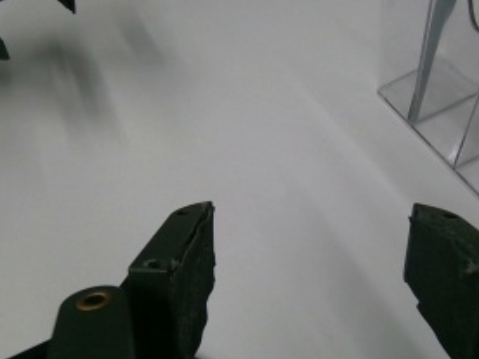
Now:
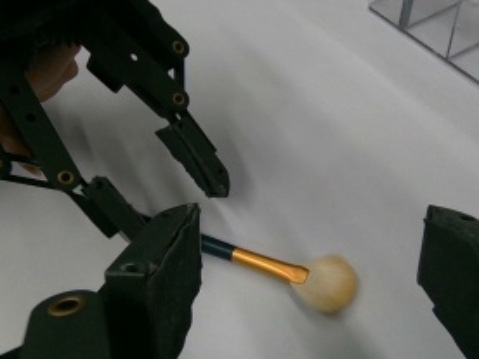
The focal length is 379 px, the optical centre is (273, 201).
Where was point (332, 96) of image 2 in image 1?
[336, 201]
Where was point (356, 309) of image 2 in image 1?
out of view
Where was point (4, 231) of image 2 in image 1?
[13, 328]
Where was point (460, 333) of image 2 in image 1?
on the gripper
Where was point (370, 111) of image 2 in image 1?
[373, 225]
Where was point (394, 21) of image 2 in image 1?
[403, 113]
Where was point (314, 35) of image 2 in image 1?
[322, 122]
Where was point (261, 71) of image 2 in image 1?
[266, 163]
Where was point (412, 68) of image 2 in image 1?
[418, 174]
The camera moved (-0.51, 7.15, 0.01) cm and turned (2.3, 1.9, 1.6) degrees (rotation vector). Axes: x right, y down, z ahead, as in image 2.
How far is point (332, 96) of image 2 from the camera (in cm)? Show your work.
Same point in image 1: (336, 201)
Lens distortion: small
Corrected for the turn = (336, 201) rotated by (-2.3, -1.9, -1.6) degrees = (323, 215)
Disparity in y = 215 - 96 = 119 px
Pixels from centre = 215 - 201 = 14 px
Depth = (focal length * move down - pixels from centre * move ahead) / disparity = (379 * 7.15 - 14 * 0.01) / 119 = (2709.85 - 0.14) / 119 = 2709.71 / 119 = 22.8 cm
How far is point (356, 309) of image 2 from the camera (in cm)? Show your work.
Same point in image 1: out of view, so can't triangulate
Estimated depth ~ 15.3 cm
